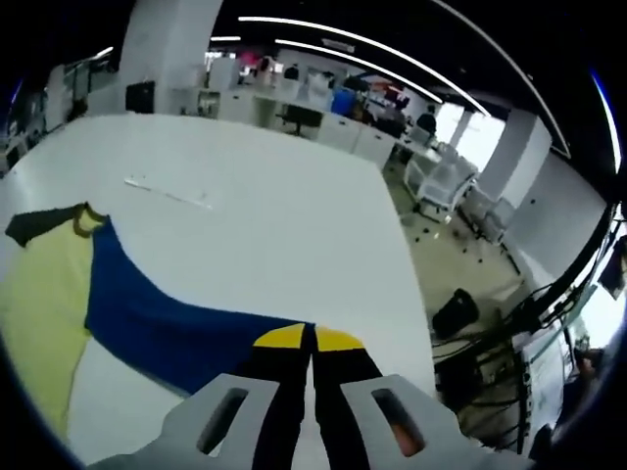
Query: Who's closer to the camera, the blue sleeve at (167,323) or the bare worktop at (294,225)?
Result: The blue sleeve.
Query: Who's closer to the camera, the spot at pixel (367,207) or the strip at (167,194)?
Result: The strip at (167,194).
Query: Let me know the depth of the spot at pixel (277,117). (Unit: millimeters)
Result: Approx. 2801 millimeters.
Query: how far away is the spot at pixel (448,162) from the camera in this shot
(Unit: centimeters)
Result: Approx. 159.9 centimeters.
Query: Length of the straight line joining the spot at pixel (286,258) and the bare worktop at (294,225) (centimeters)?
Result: Approx. 8.8 centimeters.
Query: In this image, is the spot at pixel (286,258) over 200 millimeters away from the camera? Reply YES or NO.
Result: YES.
